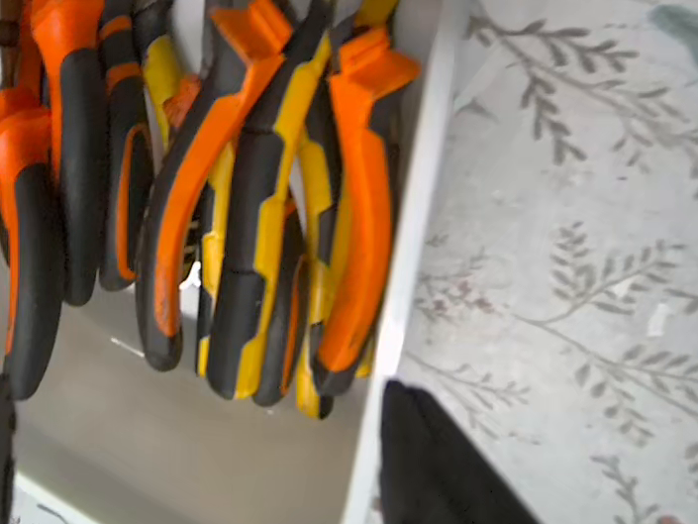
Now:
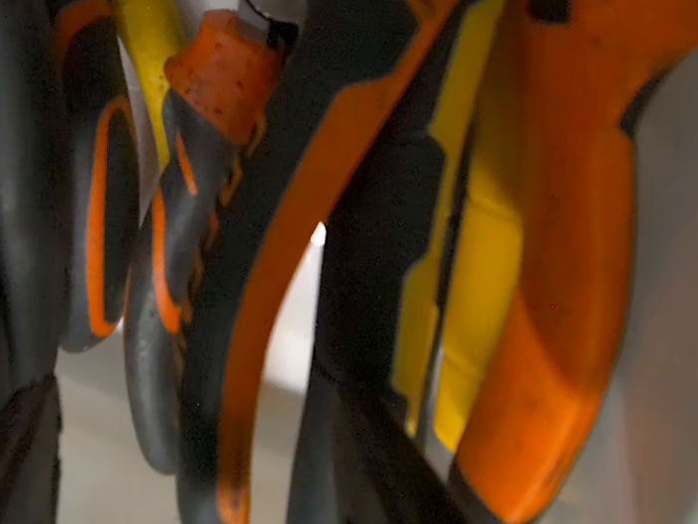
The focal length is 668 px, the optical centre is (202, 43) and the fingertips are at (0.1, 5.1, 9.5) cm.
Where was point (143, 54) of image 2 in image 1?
[156, 98]
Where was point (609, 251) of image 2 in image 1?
[374, 200]
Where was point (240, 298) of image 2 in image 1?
[169, 208]
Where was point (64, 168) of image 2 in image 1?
[105, 157]
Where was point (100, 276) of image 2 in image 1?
[125, 235]
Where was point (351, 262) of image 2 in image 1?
[235, 199]
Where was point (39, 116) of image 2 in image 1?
[91, 123]
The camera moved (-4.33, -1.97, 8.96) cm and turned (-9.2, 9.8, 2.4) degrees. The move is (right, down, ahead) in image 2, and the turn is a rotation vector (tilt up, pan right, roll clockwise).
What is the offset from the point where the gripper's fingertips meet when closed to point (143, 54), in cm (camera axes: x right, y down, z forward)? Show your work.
Same point in image 1: (156, 98)
Lens distortion: small
With the camera's turn undone = (156, 98) rotated by (9.2, -9.8, -2.4) degrees = (39, -5)
Parallax in x = 39 - 143 = -104 px
Pixels from centre = 39 - 202 = -163 px
Depth = (focal length * move right - pixels from centre * move ahead) / parallax = (668 * (-4.33) - (-163) * 8.96) / (-104) = (-2892.44 - (-1460.48)) / (-104) = -1431.96 / (-104) = 13.8 cm
Right of the camera = (x - centre x) * depth / focal length = (143 - 202) * 13.8 / 668 = -1.2 cm
Down from the camera = (y - centre y) * depth / focal length = (54 - 43) * 13.8 / 668 = 0.2 cm
Offset = (right, down, depth) - fingertips = (-1.2, 0.2, 13.8) - (0.1, 5.1, 9.5) = (-1.3, -4.9, 4.3) cm
Between the fingers? no
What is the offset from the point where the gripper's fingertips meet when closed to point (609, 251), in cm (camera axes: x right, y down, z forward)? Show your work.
Same point in image 1: (374, 200)
Lens distortion: small
With the camera's turn undone = (374, 200) rotated by (9.2, -9.8, -2.4) degrees = (257, 82)
Parallax in x = 257 - 609 = -352 px
Pixels from centre = 257 - 202 = 55 px
Depth = (focal length * move right - pixels from centre * move ahead) / parallax = (668 * (-4.33) - 55 * 8.96) / (-352) = (-2892.44 - 492.8) / (-352) = -3385.24 / (-352) = 9.6 cm
Right of the camera ~ 5.9 cm
Down from the camera ~ 2.8 cm
Offset = (right, down, depth) - fingertips = (5.9, 2.8, 9.6) - (0.1, 5.1, 9.5) = (5.8, -2.3, 0.1) cm
Between the fingers? no
